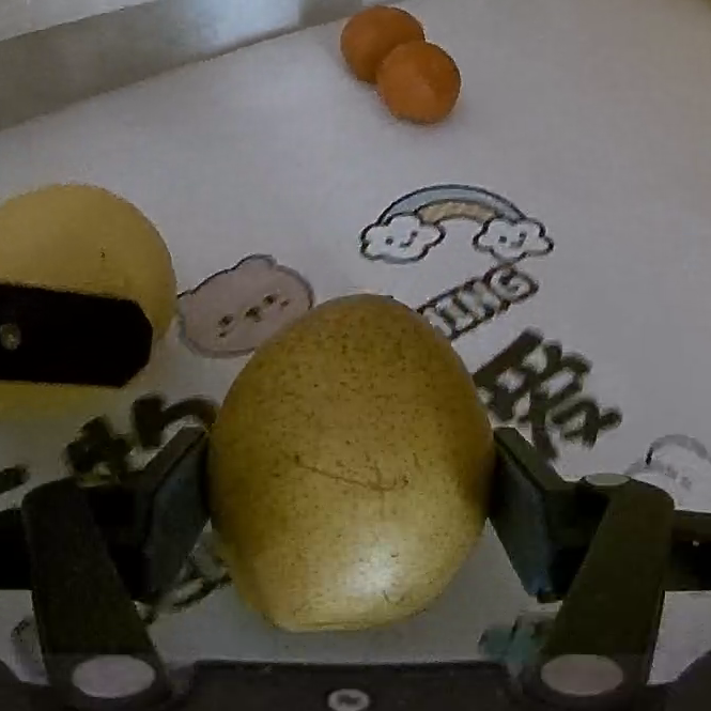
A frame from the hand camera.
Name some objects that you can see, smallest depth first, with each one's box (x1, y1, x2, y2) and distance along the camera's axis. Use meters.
1. yellow round fruit: [208, 296, 494, 631], 0.115 m
2. brown egg: [376, 41, 461, 124], 0.278 m
3. brown egg: [341, 6, 424, 82], 0.299 m

